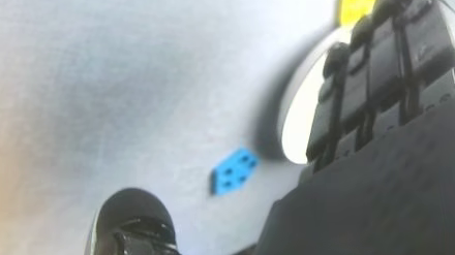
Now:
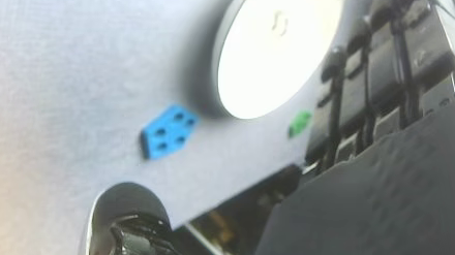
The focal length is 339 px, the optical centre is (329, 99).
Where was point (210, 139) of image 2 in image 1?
[265, 180]
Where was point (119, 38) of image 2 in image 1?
[210, 93]
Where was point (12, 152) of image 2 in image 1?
[116, 183]
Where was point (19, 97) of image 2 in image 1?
[130, 139]
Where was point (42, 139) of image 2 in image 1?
[139, 174]
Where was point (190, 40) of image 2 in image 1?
[263, 94]
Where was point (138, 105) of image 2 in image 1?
[214, 148]
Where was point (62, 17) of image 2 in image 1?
[173, 77]
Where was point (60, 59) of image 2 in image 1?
[165, 109]
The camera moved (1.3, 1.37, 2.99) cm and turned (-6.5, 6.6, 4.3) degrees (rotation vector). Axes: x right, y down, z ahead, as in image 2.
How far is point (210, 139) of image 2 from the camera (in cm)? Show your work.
Match in image 1: (265, 180)
Lens distortion: small
Corrected for the turn = (265, 180) rotated by (6.5, -6.6, -4.3) degrees = (230, 148)
Disparity in x = 230 - 210 = 20 px
Pixels from centre = 230 - 329 = -99 px
Depth = (focal length · move right - pixels from centre · move ahead) / disparity = (339 · 1.3 - (-99) · 2.99) / 20 = (440.7 - (-296.01)) / 20 = 736.71 / 20 = 36.8 cm
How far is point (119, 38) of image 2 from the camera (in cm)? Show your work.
Match in image 1: (210, 93)
Lens distortion: small
Corrected for the turn = (210, 93) rotated by (6.5, -6.6, -4.3) degrees = (161, 64)
Disparity in x = 161 - 119 = 42 px
Pixels from centre = 161 - 329 = -168 px
Depth = (focal length · move right - pixels from centre · move ahead) / disparity = (339 · 1.3 - (-168) · 2.99) / 42 = (440.7 - (-502.32)) / 42 = 943.02 / 42 = 22.5 cm
